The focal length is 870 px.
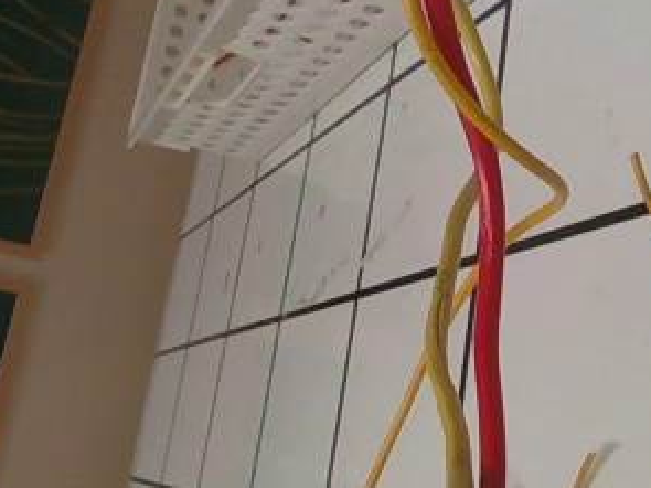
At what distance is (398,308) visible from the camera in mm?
341

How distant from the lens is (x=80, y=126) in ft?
2.767

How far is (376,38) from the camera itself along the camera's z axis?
0.406 meters

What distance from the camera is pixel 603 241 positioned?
0.754 ft

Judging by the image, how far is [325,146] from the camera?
0.473 metres

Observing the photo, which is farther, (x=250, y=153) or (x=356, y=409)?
(x=250, y=153)

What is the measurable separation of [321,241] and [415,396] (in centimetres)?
15.1

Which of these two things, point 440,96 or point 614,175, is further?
point 440,96

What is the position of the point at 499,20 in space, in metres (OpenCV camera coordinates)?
(0.064, -0.082, 0.318)

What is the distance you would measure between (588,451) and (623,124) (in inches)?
3.54

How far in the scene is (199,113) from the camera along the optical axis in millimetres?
503

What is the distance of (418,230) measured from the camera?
34.0cm

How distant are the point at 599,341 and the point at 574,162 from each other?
58 millimetres

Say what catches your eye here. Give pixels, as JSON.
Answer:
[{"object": "red cable", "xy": [486, 436]}]

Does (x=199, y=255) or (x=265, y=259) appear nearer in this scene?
(x=265, y=259)

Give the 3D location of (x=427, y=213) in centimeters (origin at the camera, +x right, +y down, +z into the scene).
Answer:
(4.0, -1.2, 33.7)

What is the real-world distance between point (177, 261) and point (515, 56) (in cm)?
50.5

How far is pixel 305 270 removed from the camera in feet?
1.493
